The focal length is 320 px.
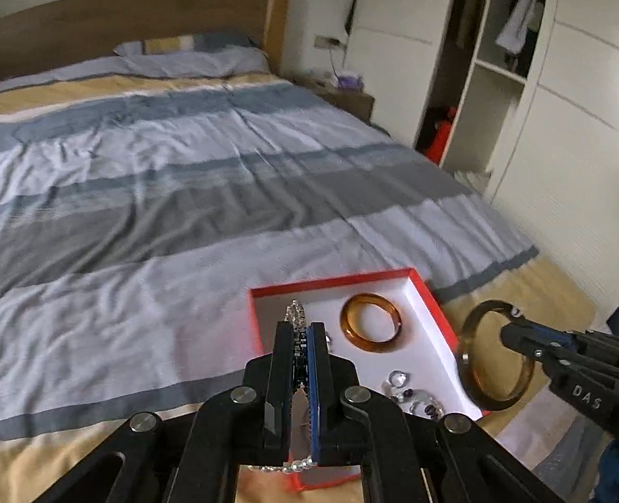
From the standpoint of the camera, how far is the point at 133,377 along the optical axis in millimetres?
263

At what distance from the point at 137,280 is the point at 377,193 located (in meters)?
0.440

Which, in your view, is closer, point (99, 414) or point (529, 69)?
point (99, 414)

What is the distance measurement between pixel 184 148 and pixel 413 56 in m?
1.380

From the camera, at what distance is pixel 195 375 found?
28.2 centimetres

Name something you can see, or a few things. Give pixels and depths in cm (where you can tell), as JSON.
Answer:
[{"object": "red box", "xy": [433, 315], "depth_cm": 35.8}, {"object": "amber bangle", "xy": [370, 323]}, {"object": "bed", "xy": [110, 184], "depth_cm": 50.4}]

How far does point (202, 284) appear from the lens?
0.369 metres

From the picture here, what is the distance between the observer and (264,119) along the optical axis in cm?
85.0

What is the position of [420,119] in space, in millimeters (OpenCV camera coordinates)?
(580, -685, 1509)

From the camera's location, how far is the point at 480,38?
3.570 ft

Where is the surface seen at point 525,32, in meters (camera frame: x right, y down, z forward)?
(0.901, -0.896, 0.865)

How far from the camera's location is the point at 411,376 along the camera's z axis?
32.2cm

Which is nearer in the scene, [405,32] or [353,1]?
[405,32]

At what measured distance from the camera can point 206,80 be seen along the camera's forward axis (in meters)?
1.204

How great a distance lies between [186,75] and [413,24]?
1.182 m

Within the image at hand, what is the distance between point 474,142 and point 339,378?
1823mm

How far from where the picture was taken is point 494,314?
0.394 metres

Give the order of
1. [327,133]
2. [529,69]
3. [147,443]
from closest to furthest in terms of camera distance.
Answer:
[147,443], [327,133], [529,69]
